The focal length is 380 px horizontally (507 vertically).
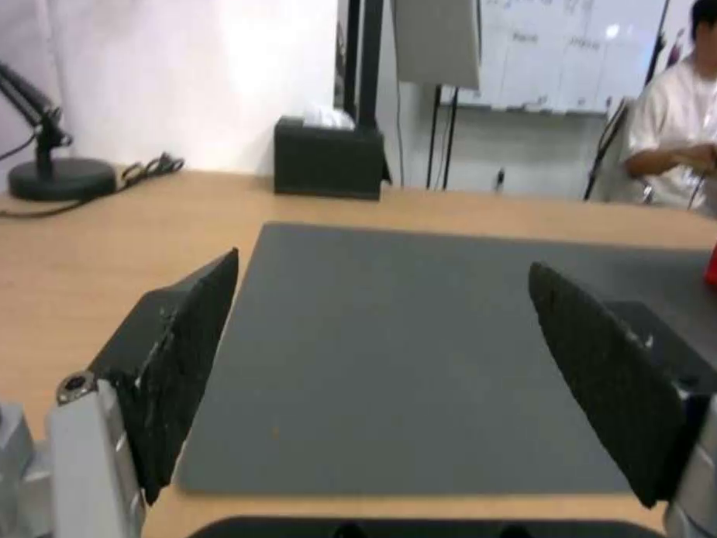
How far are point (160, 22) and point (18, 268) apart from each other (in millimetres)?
455

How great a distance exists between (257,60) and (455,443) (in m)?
0.670

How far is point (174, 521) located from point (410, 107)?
2.925m

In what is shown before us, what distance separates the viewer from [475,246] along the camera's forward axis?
587mm

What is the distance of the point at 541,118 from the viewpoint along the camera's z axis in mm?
3007

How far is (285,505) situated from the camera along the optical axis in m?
0.231

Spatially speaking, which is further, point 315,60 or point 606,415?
point 315,60

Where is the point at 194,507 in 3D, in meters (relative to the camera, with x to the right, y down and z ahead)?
(-0.100, 0.109, 0.227)

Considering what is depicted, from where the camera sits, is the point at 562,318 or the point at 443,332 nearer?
the point at 562,318

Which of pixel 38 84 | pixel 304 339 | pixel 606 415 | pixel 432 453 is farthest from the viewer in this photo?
pixel 38 84

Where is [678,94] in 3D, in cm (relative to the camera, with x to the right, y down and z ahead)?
(157.6, -64.4, 187.0)

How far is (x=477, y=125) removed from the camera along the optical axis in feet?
9.759

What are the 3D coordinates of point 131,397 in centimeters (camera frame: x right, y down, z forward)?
(-4.6, 1.9, 7.5)

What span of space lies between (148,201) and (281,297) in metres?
0.343

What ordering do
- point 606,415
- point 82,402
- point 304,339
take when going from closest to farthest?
point 82,402 → point 606,415 → point 304,339

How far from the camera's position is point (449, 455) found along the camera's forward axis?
0.274 metres

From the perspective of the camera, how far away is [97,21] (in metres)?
0.694

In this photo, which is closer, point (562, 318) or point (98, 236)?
point (562, 318)

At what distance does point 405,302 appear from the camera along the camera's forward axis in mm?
434

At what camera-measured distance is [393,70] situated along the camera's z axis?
2780mm

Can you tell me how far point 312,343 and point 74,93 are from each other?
27.36 inches

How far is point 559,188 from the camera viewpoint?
10.499ft

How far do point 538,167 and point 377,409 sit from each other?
3.266m
